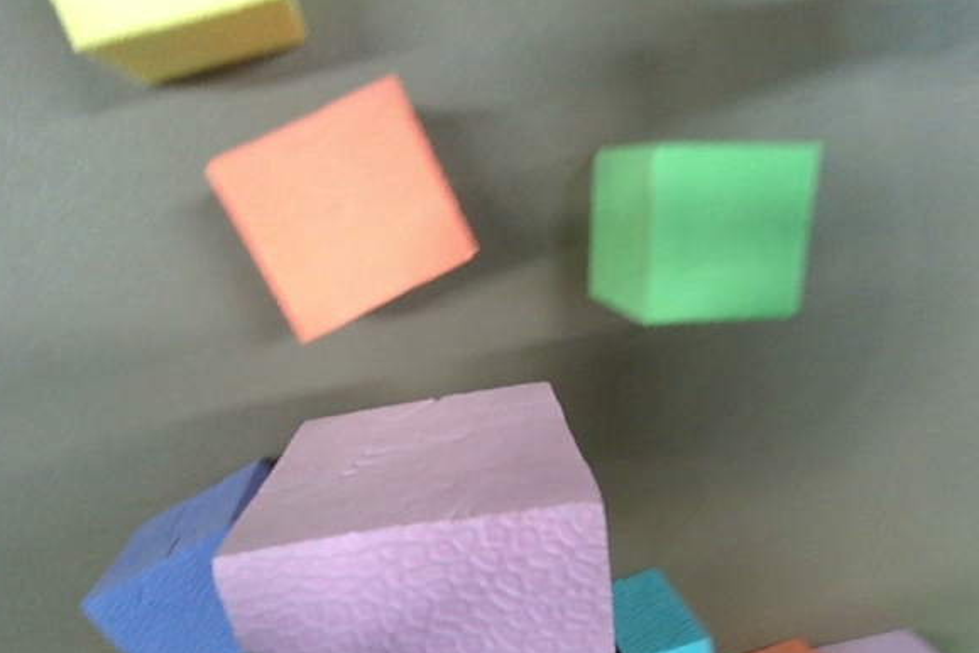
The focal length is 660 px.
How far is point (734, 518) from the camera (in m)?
0.329
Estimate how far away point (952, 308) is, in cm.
31.9
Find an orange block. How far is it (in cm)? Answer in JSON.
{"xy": [342, 203], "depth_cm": 19.9}
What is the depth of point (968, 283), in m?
0.316
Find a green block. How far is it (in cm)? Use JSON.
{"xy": [702, 227], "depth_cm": 22.0}
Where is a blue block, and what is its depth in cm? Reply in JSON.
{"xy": [158, 608], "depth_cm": 22.1}
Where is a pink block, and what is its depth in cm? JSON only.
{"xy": [416, 554], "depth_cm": 9.6}
